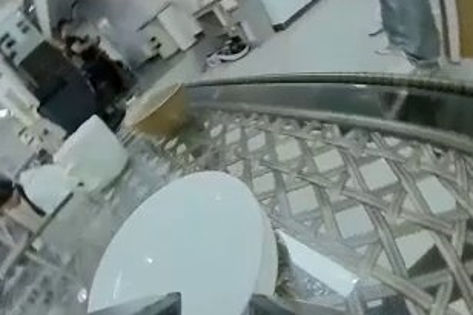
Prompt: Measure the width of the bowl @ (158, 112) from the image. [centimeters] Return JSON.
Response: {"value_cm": 9.6}

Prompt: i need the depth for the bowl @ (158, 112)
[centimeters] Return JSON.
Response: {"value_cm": 32.2}

